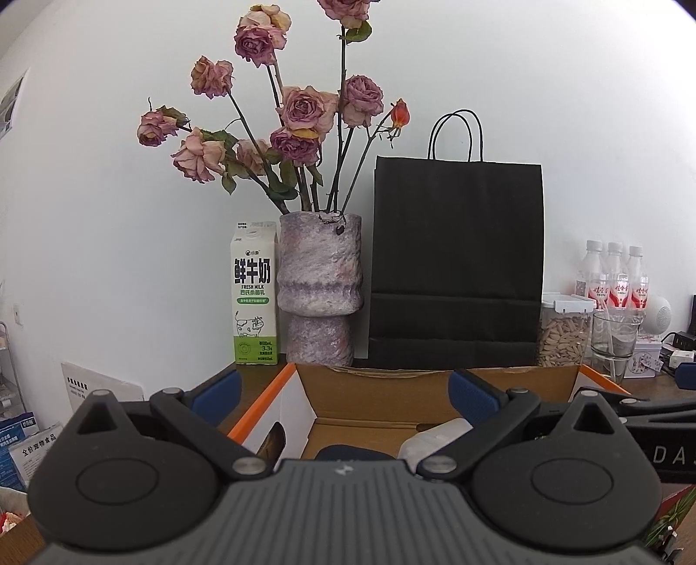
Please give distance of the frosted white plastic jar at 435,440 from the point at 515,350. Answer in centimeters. 28.8
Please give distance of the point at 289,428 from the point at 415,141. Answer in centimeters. 49.2
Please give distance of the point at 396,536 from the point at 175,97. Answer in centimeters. 83.6
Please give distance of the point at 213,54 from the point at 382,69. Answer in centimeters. 39.5
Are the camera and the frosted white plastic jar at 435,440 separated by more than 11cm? Yep.
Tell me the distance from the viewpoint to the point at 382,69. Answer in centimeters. 51.3
